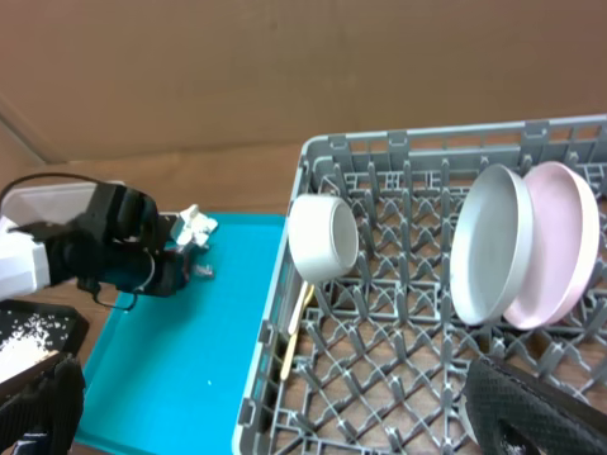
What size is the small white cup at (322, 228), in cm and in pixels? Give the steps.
Actual span ≈ 10.2 cm
Edge pixels: (320, 195), (326, 279)
Span in the image = sqrt((326 - 320)^2 + (279 - 195)^2) = 84 px
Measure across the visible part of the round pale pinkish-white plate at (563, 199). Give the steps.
Actual span ≈ 15.4 cm
Edge pixels: (545, 323), (568, 169)
Span in the image = sqrt((568 - 545)^2 + (323 - 169)^2) = 156 px
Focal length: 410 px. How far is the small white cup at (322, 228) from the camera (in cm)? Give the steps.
Depth = focal length * actual span / span in the image = 410 * 10.2 / 84 = 49.8 cm
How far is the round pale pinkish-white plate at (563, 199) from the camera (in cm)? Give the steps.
Depth = focal length * actual span / span in the image = 410 * 15.4 / 156 = 40.5 cm
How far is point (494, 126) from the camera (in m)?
0.588
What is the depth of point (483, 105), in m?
0.689
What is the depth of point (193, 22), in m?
0.677
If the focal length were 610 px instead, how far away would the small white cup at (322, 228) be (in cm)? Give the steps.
Depth = focal length * actual span / span in the image = 610 * 10.2 / 84 = 74.1 cm
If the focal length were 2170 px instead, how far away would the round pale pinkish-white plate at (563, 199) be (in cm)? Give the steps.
Depth = focal length * actual span / span in the image = 2170 * 15.4 / 156 = 214.2 cm
